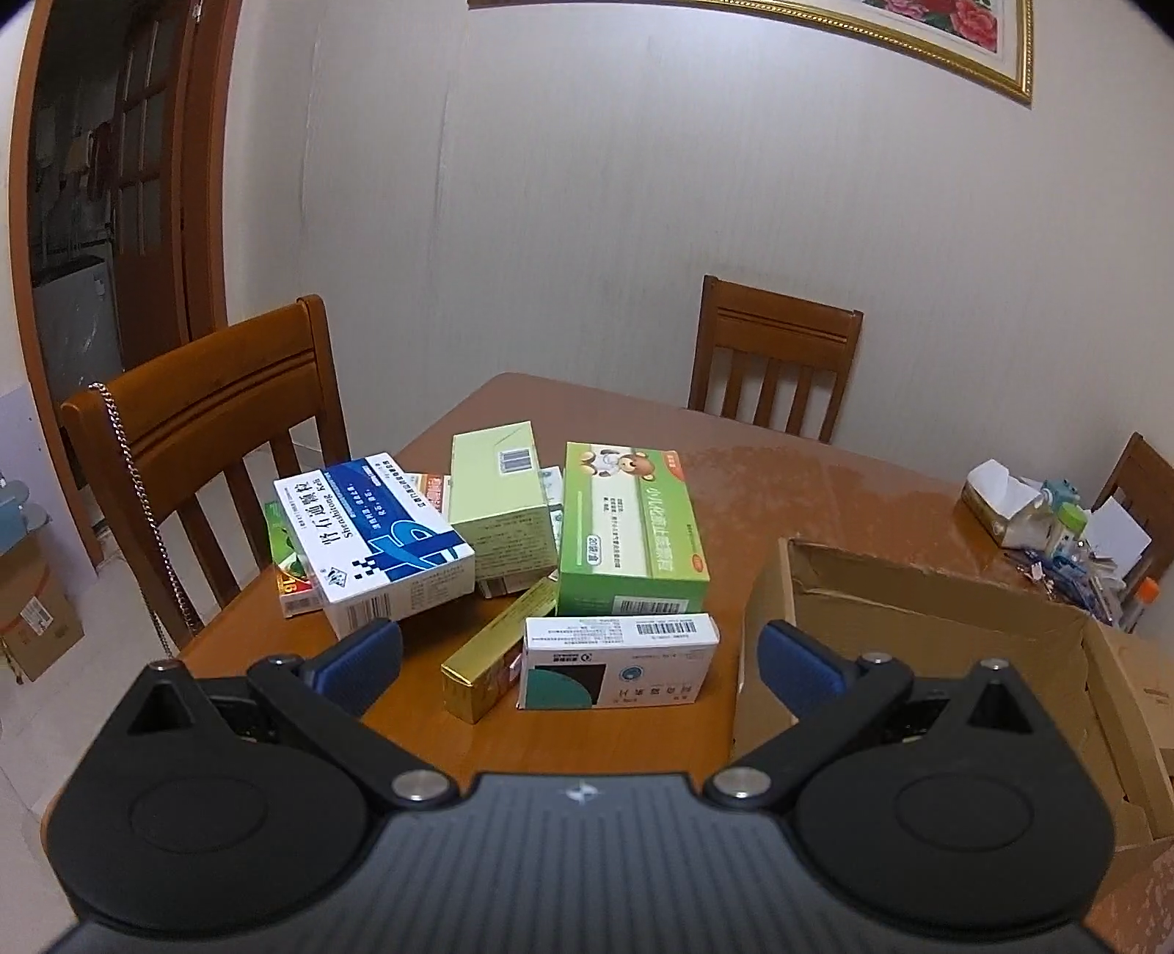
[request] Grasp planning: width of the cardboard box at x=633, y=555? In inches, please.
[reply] 3.5 inches.
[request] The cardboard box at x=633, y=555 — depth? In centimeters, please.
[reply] 32.9 centimeters.
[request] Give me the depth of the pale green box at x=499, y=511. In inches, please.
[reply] 14.3 inches.
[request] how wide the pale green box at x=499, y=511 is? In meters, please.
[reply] 0.067 meters.
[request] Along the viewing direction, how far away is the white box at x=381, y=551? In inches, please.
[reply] 12.5 inches.
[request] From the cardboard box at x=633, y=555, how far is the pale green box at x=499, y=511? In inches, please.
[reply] 3.8 inches.
